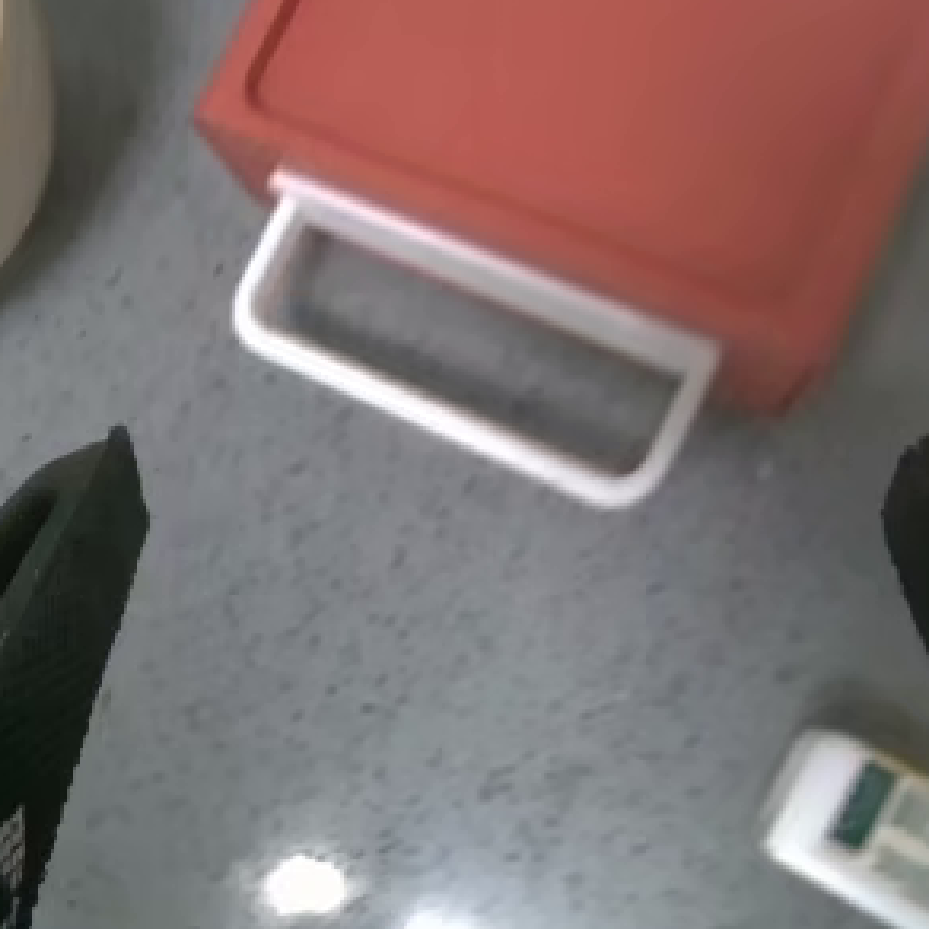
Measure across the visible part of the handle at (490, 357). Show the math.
True span ≈ 14.9 cm
Edge pixels: (251, 259), (684, 436)
Span in pixels = √((684 - 251)² + (436 - 259)²) = 468 px
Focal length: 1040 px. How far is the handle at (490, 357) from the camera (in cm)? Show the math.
Distance = focal length × true span / span in pixels = 1040 × 14.9 / 468 = 33.1 cm
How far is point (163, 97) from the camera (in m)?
0.400
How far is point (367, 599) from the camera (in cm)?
36.1
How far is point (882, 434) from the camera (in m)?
0.338
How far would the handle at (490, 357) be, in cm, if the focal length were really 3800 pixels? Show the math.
Distance = focal length × true span / span in pixels = 3800 × 14.9 / 468 = 121.0 cm
